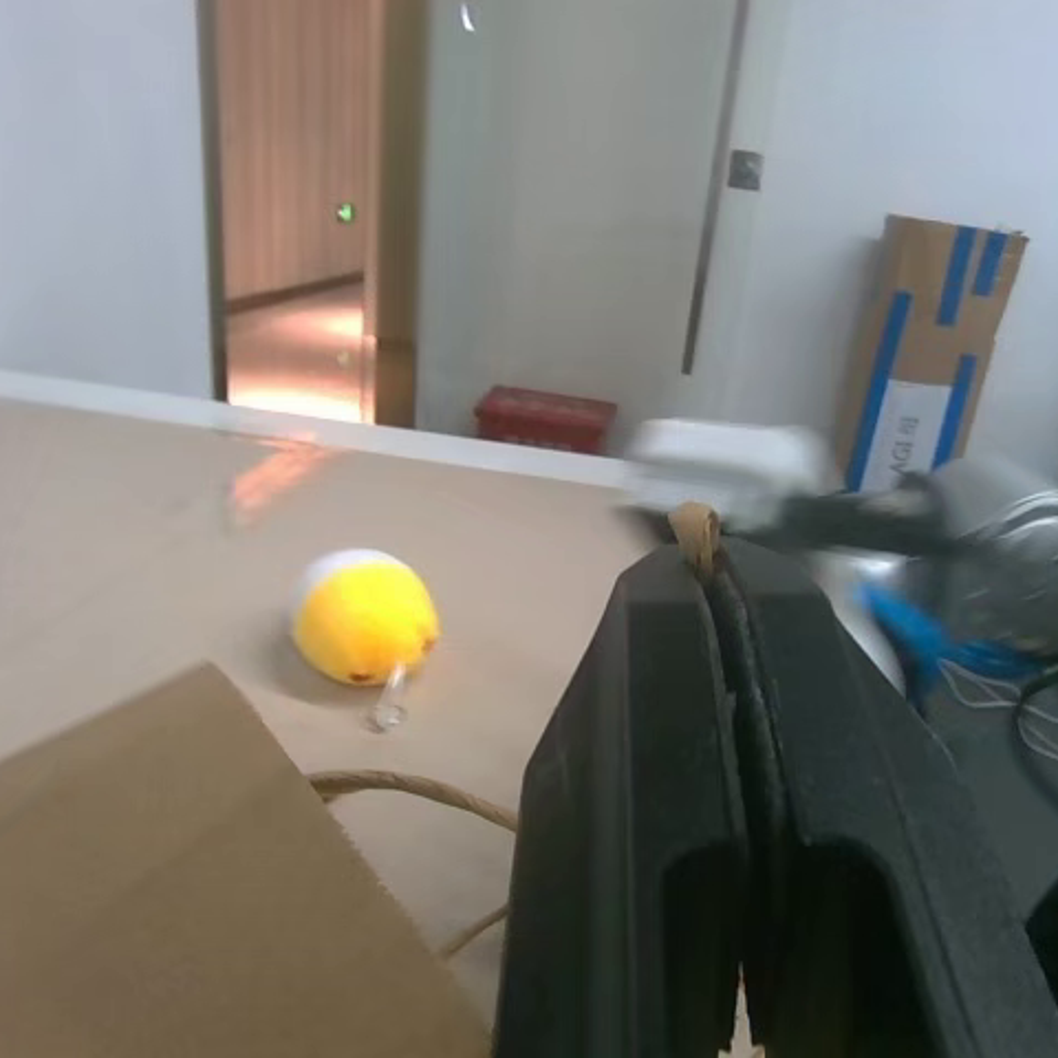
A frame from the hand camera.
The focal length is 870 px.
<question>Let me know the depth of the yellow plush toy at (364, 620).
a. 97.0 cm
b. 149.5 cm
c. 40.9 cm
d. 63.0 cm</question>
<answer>c. 40.9 cm</answer>
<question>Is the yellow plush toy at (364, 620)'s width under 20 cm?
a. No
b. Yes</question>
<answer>b. Yes</answer>
